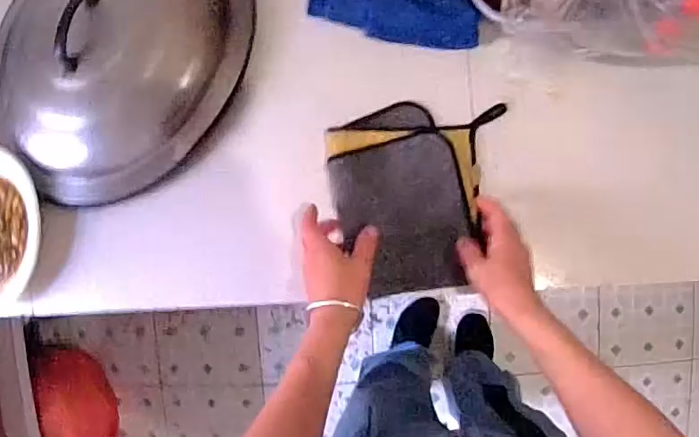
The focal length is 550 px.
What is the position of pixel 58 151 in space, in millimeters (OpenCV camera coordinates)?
(-370, -94, 625)

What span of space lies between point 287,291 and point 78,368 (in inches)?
38.97

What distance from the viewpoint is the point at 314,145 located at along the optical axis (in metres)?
0.63

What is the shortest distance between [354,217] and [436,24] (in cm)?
24.5

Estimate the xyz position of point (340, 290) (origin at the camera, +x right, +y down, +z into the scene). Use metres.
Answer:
(-0.009, 0.068, 0.514)

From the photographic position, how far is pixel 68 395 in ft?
4.04

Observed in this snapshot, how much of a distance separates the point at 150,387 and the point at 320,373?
3.665 feet

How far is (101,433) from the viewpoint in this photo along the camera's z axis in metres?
1.29

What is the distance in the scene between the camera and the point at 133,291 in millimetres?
651

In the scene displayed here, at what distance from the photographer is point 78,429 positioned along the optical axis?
1.23m

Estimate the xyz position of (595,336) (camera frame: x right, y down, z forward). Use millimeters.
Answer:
(643, 298, 1307)

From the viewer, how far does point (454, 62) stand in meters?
0.61

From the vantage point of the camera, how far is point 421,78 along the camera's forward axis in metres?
0.62

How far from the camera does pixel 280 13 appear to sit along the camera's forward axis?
63.2 centimetres

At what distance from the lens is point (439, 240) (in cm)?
58.8

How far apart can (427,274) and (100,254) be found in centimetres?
40.9

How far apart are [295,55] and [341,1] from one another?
84mm
